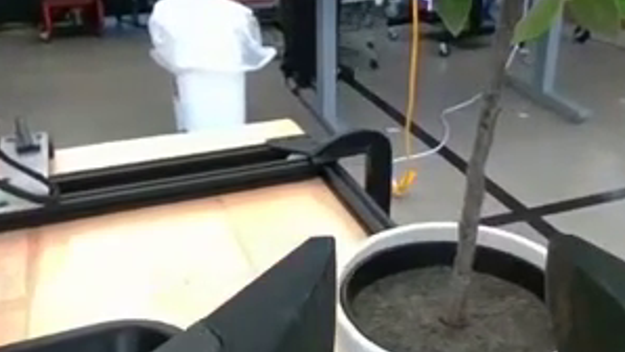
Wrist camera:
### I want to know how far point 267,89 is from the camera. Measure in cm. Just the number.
346.7

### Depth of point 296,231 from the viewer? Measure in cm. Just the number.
65.7

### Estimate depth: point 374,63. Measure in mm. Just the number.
3936

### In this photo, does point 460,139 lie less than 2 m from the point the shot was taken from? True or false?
False.

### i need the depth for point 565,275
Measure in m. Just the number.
0.094

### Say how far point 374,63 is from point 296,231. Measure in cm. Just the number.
337.7

